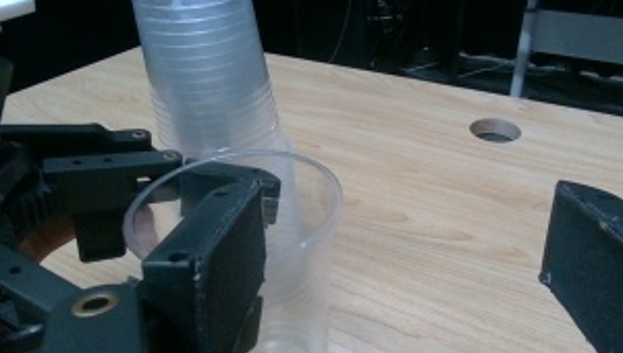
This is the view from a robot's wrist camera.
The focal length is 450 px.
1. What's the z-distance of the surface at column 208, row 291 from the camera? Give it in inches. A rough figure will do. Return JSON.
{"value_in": 3}
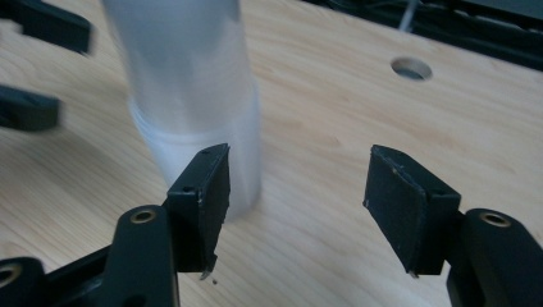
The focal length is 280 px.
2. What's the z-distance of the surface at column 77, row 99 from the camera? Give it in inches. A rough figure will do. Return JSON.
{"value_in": 12}
